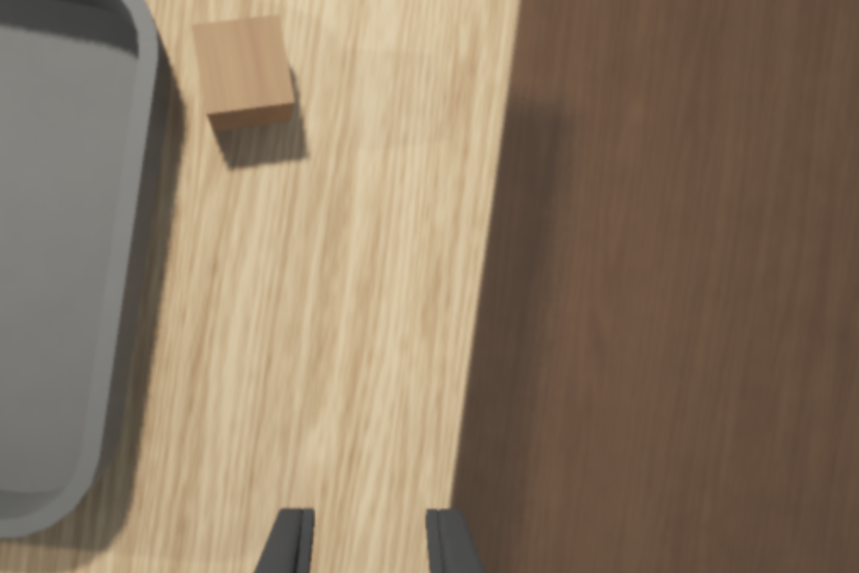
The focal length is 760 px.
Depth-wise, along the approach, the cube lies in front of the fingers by 21.9 cm.
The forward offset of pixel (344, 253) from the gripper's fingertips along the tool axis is 22.6 cm.
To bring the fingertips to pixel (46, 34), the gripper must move 15.5 cm to the left, 6.7 cm up and 25.0 cm forward.
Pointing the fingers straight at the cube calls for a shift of 5.7 cm to the left and 5.5 cm up.
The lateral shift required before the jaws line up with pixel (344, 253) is 1.4 cm to the left.
